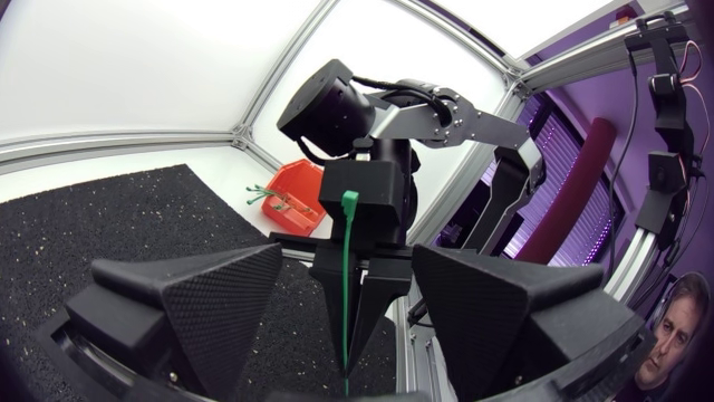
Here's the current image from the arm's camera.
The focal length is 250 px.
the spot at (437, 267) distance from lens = 9 cm
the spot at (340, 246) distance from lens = 18 cm
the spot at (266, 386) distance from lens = 21 cm
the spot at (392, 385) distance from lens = 30 cm
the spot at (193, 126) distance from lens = 63 cm
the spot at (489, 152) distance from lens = 74 cm
